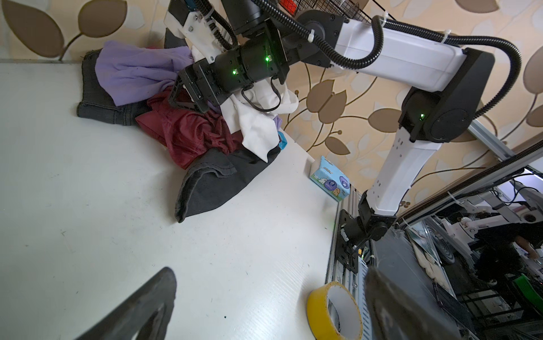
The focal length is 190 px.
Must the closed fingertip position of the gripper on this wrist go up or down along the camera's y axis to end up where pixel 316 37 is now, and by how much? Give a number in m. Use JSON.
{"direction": "up", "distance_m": 0.209}

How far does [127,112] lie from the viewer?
0.376m

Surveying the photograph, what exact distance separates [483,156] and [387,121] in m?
0.308

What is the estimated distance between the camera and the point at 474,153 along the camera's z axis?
2.060 ft

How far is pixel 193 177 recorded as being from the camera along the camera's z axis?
1.091ft

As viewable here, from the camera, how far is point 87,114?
0.342m

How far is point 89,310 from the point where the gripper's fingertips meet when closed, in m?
0.253

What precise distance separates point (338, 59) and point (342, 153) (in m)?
0.601

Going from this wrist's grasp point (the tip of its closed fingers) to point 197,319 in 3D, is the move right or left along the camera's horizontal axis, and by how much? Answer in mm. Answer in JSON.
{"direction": "left", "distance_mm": 100}

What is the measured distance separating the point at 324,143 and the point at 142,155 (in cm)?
66.4

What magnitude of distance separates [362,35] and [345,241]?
466 millimetres

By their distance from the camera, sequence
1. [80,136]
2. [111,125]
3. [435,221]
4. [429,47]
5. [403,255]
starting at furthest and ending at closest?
[435,221] → [403,255] → [111,125] → [80,136] → [429,47]

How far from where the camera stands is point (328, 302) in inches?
15.36

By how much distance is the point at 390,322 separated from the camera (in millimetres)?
76

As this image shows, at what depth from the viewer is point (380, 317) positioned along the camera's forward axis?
81mm

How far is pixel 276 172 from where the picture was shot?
1.877 feet

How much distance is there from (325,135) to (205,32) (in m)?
0.610

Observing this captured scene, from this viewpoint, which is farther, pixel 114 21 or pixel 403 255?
pixel 403 255

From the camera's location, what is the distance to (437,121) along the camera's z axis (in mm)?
290

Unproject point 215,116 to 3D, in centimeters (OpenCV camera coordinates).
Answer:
(-13.1, -11.5, 44.7)

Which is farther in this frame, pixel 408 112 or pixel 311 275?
pixel 311 275

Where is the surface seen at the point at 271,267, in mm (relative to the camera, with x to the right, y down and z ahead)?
(1, 180, 370)

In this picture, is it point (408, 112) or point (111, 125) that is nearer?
point (408, 112)

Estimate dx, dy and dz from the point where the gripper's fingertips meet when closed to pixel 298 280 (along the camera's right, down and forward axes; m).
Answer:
(0.056, 0.161, 0.292)

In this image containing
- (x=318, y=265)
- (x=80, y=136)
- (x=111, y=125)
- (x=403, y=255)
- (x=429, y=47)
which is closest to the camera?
(x=429, y=47)

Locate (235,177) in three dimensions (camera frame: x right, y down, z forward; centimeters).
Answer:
(-8.3, 1.8, 44.1)

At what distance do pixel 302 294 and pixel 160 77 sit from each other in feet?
1.709
